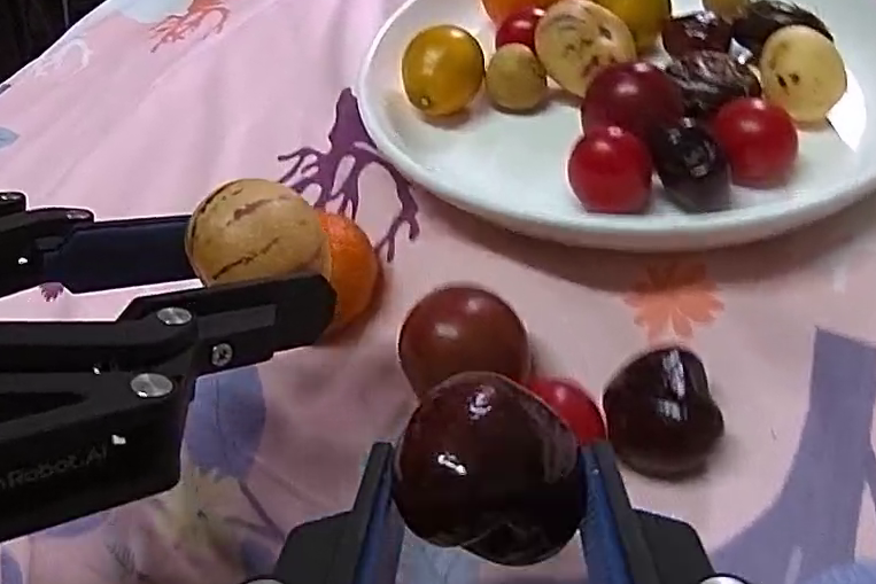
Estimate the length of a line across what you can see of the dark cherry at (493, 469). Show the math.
Real size ≈ 2.8 cm
Opposite edges: (469, 551), (519, 387)
Apparent size = √((519 - 469)² + (551 - 387)²) = 171 px
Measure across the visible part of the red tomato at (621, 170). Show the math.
Real size ≈ 3.0 cm
Opposite edges: (567, 170), (652, 170)
Apparent size = 652 - 567 = 85 px
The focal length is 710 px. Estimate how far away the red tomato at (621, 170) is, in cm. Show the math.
Distance = focal length · real size / apparent size = 710 · 3.0 / 85 = 25.1 cm
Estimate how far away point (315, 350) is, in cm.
24.6
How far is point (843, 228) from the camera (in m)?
0.239
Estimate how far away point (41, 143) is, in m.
0.397
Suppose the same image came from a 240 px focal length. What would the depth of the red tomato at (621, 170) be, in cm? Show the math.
Distance = focal length · real size / apparent size = 240 · 3.0 / 85 = 8.5 cm
